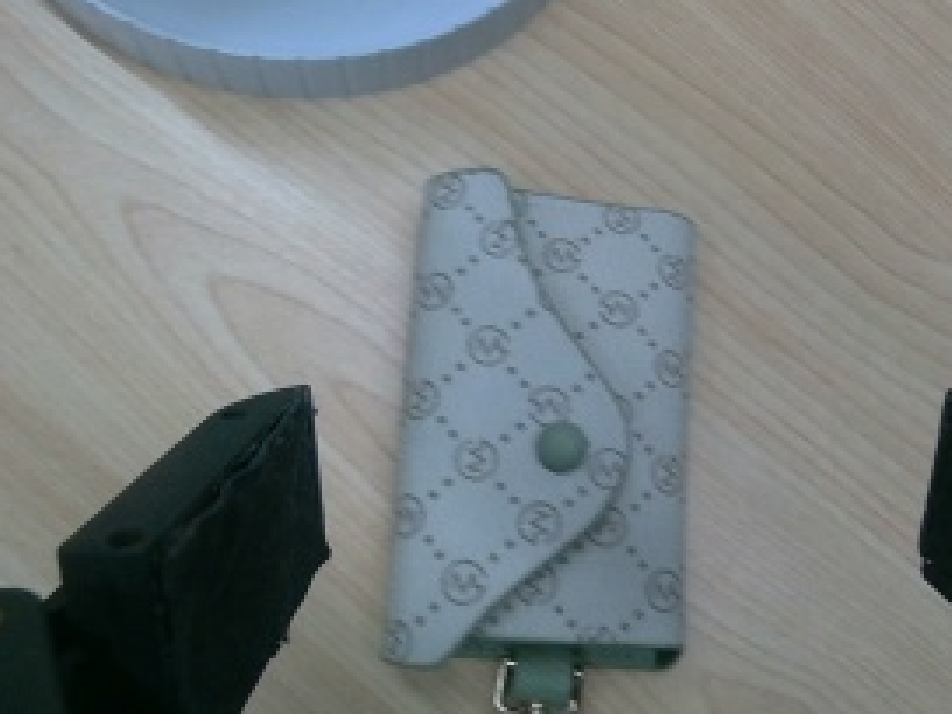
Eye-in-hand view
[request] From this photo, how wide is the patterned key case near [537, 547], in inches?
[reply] About 2.4 inches.
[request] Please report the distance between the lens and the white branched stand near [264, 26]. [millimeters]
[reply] About 184 millimeters.
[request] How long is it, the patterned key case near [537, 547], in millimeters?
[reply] About 99 millimeters.
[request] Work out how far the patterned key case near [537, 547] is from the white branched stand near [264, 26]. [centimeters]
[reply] About 14.0 centimeters.
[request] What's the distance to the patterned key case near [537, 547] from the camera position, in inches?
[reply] About 5.9 inches.
